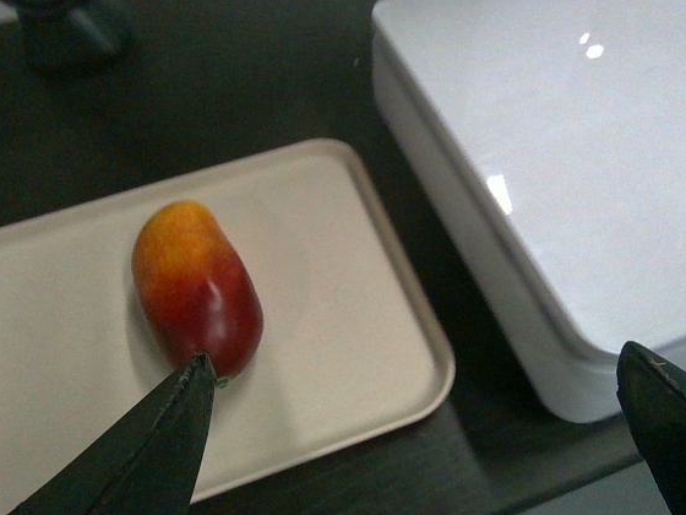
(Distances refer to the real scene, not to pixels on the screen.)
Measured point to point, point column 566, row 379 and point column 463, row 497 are 0.082 meters apart.
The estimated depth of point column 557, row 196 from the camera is 0.217 meters.
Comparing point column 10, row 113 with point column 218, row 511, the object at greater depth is point column 10, row 113.
